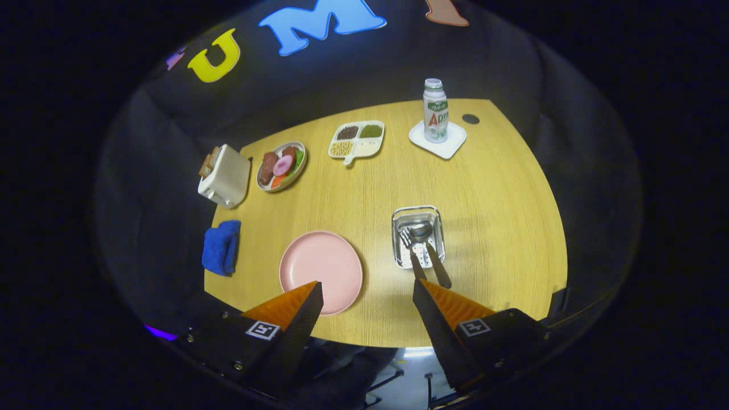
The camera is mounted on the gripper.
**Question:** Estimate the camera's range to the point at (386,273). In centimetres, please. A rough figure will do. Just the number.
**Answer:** 36

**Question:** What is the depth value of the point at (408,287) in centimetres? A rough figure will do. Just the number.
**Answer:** 34

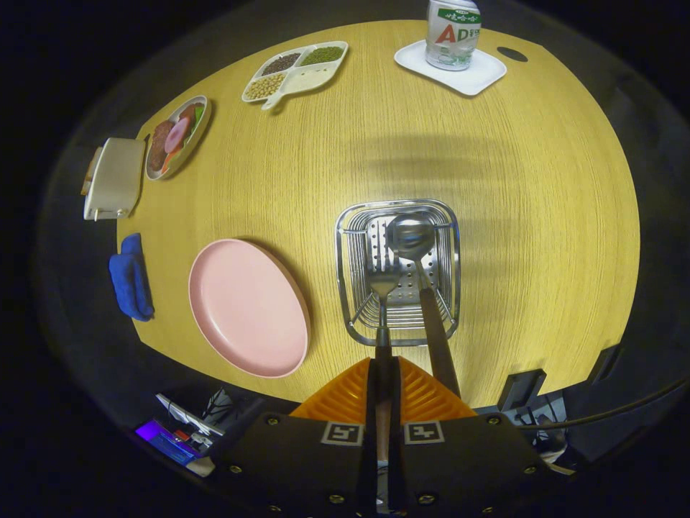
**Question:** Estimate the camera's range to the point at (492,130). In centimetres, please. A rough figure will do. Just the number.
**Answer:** 20

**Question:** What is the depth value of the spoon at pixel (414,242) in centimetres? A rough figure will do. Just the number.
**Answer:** 23

